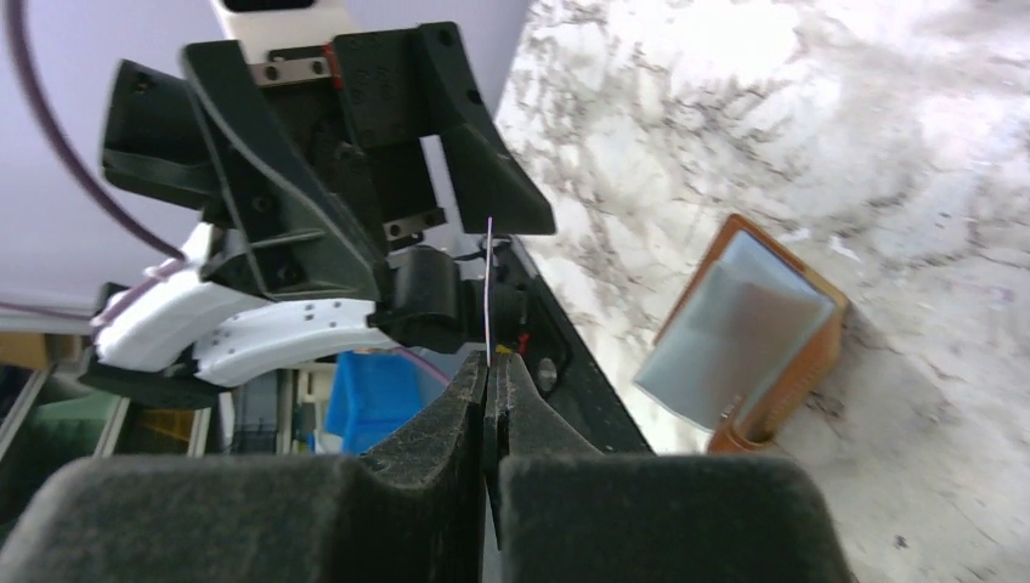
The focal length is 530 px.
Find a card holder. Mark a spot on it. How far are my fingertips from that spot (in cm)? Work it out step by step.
Where the fingertips would meet: at (494, 360), depth ~ 14.9 cm
Card holder: at (745, 352), depth ~ 28.3 cm
Forward = object depth - fingertip depth = 28.3 - 14.9 = 13.4 cm
Right of the fingertips ~ 12.9 cm
Down from the fingertips ~ 1.3 cm
Distance = sqrt(forward**2 + right**2 + down**2) = sqrt(13.4**2 + 12.9**2 + 1.3**2) = 18.6 cm
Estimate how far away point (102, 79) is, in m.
0.552
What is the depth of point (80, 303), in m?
0.697
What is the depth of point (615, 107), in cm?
43.0
